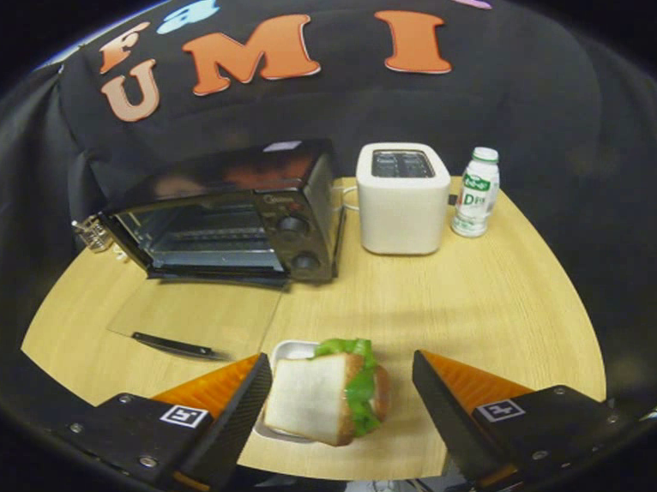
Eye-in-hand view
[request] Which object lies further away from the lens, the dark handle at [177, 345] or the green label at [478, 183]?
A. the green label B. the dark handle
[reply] A
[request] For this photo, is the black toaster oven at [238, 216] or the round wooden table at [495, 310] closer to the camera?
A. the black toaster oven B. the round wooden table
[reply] B
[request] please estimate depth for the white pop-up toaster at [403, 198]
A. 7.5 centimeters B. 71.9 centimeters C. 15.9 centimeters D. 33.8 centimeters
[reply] D
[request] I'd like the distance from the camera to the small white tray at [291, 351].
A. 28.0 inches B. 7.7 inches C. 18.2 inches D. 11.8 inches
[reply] D
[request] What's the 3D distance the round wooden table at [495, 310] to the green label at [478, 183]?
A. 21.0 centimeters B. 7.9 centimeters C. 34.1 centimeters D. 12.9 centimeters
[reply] A
